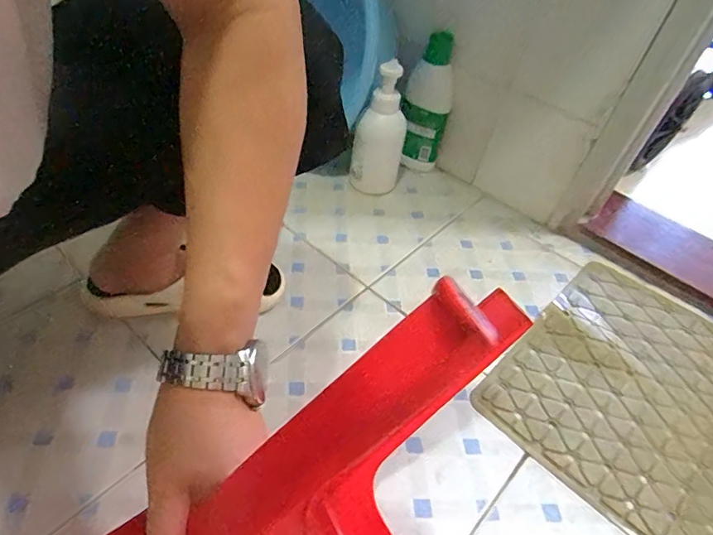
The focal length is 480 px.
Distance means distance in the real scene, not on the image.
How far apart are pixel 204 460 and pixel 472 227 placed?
28.63 inches

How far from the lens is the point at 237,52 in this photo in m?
0.261

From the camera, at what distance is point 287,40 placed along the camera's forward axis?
0.281 meters

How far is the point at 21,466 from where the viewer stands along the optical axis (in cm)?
49.9

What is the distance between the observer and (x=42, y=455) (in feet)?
1.683

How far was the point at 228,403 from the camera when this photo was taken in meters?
0.280

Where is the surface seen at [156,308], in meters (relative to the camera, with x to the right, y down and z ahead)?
(-0.273, 0.056, 0.641)

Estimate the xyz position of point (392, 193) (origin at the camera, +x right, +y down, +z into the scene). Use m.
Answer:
(0.067, -0.140, 0.921)

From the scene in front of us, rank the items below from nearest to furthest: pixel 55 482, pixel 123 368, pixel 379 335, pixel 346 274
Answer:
pixel 55 482 → pixel 123 368 → pixel 379 335 → pixel 346 274

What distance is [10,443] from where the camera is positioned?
0.513 meters

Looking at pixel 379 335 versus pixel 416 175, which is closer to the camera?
pixel 379 335

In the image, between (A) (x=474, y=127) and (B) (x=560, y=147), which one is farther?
(A) (x=474, y=127)

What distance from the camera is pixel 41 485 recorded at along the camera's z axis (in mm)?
493

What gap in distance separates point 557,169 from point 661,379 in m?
0.371

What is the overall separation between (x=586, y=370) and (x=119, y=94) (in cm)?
67.5

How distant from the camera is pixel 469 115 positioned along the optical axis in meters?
0.926

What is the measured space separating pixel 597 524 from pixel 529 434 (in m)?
0.110

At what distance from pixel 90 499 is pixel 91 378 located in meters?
0.151

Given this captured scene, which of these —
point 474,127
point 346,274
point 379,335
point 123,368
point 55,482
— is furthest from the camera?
point 474,127

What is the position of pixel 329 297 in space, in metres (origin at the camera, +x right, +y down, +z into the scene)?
(-0.043, 0.046, 0.740)

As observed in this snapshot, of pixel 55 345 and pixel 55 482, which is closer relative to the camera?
pixel 55 482

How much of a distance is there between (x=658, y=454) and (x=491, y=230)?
42.0 cm

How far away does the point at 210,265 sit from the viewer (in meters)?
0.277
